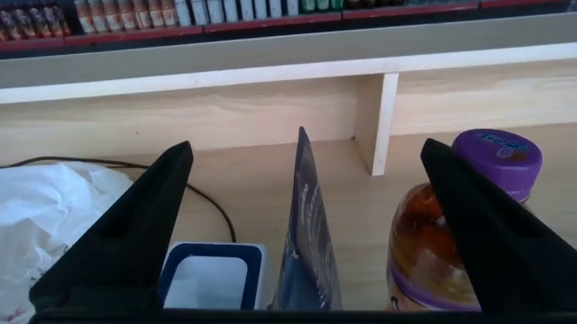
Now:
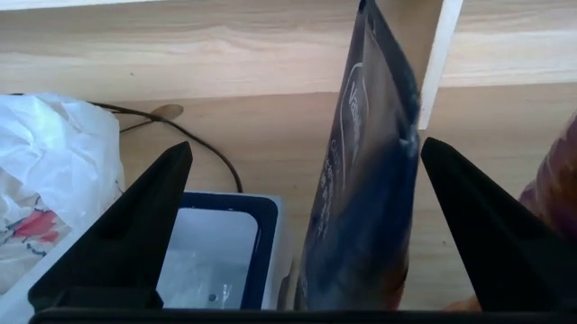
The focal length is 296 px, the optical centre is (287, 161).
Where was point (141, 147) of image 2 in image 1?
hidden
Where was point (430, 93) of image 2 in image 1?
[382, 148]
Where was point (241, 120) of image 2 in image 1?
[231, 170]
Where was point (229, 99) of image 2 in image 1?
[221, 151]
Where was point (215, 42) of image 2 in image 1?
[209, 107]
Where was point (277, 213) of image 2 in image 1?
[261, 258]
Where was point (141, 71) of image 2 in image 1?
[145, 130]
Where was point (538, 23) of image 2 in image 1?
[466, 87]
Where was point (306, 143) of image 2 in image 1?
[286, 190]
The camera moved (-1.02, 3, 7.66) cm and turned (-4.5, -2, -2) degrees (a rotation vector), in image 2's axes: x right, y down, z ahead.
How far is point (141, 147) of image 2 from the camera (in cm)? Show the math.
Same point in image 1: hidden, so can't triangulate
Depth by eye ≈ 36.5 cm
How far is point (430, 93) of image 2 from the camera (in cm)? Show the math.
Same point in image 1: (382, 148)
Lens distortion: small
Without the rotation = (382, 148) rotated by (4.5, 2, 2) degrees = (395, 128)
Shift in x = 395 − 430 = -35 px
Pixels from centre = 395 − 287 = 108 px
Depth = (focal length × move right − pixels from centre × move ahead) ÷ shift = (296 × (-1.02) − 108 × 7.66) ÷ (-35) = (-301.92 − 827.28) ÷ (-35) = -1129.2 ÷ (-35) = 32.3 cm
